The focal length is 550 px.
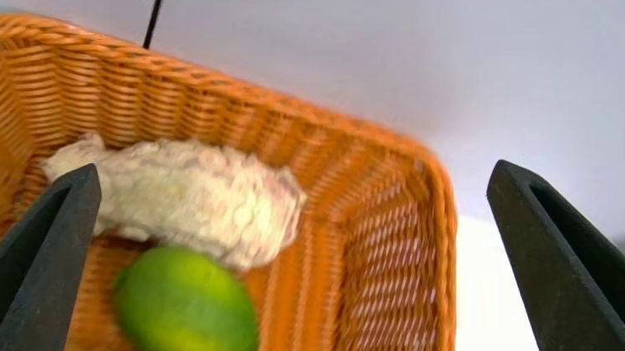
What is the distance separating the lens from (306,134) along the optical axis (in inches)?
13.71

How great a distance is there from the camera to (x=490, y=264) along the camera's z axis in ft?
1.528

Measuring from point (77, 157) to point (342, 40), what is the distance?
157 millimetres

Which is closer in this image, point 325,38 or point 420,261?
point 325,38

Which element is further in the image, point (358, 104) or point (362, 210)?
point (362, 210)

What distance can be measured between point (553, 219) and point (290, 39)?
21.4 centimetres

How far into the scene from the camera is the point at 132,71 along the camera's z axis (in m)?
0.305

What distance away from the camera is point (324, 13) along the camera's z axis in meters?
0.279

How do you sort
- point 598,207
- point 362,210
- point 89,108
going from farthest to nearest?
point 598,207 → point 362,210 → point 89,108

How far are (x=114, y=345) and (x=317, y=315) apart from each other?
0.445 feet

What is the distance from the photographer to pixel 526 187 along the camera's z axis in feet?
0.374

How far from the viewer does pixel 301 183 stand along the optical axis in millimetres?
383

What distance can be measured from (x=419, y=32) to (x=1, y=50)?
21.7 cm

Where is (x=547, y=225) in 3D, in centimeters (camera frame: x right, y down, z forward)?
(4.1, 0.9, 10.3)

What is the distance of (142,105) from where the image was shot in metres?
0.324

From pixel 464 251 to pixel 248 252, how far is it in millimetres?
210

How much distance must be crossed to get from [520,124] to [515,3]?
0.340 feet

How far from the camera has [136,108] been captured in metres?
0.325

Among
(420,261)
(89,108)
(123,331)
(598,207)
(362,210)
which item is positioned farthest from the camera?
(598,207)

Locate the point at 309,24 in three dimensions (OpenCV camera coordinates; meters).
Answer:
(-0.003, -0.077, 0.285)

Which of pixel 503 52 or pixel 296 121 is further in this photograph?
pixel 296 121

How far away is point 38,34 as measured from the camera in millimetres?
279

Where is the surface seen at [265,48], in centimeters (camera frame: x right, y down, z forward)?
(-2.7, -6.9, 30.3)
